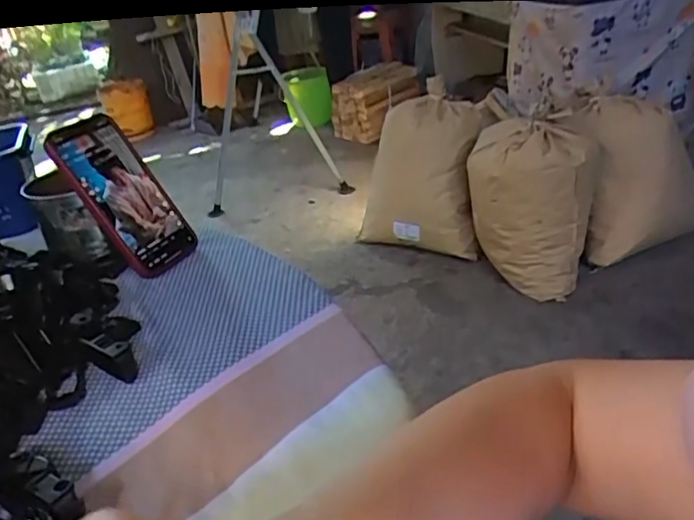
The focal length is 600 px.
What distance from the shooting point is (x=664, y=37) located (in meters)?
2.119

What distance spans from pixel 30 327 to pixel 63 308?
41mm

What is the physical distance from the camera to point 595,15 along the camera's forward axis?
2.019 m

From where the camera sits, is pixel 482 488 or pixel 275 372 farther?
pixel 275 372

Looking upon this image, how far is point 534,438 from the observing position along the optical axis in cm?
29.6

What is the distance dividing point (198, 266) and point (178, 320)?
3.81 inches

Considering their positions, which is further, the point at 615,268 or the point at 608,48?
the point at 608,48

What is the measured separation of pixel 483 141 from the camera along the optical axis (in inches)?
76.12

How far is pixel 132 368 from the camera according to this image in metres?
0.452

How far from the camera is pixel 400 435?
1.066ft

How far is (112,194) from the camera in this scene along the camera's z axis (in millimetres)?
575

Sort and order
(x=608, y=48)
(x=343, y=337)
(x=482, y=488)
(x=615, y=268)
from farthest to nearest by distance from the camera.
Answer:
(x=608, y=48), (x=615, y=268), (x=343, y=337), (x=482, y=488)

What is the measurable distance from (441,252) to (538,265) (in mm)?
392

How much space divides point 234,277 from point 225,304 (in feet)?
0.156

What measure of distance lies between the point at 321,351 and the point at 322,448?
0.102m

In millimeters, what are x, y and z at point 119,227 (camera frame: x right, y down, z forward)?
(-217, -31, 570)

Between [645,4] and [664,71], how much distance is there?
0.956ft

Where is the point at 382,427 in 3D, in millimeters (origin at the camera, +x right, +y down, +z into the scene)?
(22, 104, 369)

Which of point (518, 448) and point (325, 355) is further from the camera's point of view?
point (325, 355)

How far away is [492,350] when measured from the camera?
5.759ft

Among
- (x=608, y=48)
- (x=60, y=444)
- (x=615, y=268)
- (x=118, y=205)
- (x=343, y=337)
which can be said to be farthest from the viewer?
(x=608, y=48)

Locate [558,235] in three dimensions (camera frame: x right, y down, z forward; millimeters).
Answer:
(640, -73, 1806)

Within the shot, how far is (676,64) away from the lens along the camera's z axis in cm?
219.3
